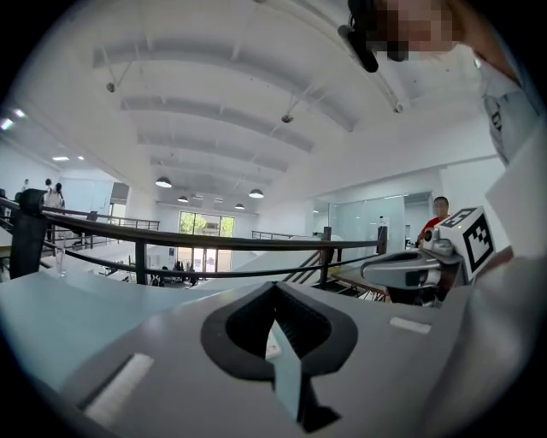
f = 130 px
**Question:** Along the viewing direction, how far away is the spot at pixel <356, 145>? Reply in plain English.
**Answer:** Estimated at 2.51 m.

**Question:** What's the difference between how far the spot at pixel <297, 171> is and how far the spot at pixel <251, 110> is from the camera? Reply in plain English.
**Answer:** Looks like 1.99 m.

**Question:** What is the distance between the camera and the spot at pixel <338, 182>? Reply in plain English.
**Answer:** Close to 2.99 m.

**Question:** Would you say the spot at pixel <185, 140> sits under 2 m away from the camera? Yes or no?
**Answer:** No.

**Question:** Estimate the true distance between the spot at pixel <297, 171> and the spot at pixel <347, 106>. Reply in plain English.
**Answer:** Just about 2.76 m.

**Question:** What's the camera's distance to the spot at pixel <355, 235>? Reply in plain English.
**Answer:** 4.23 m.

